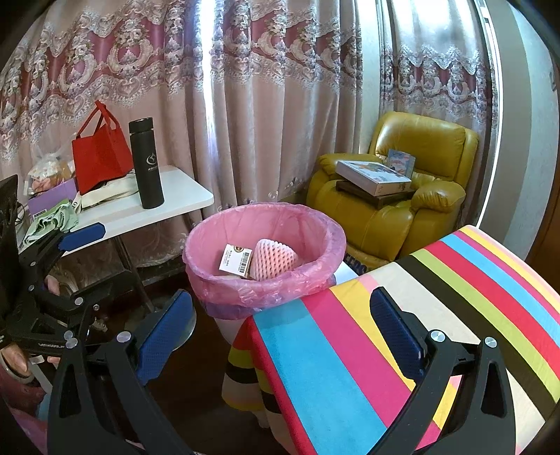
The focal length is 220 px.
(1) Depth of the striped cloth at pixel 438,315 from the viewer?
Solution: 220mm.
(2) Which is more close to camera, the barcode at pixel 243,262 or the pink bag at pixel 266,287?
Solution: The pink bag.
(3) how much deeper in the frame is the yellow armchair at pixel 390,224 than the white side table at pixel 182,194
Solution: 343mm.
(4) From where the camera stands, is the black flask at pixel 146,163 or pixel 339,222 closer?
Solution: The black flask at pixel 146,163.
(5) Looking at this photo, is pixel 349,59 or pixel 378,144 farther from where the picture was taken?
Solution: Pixel 378,144.
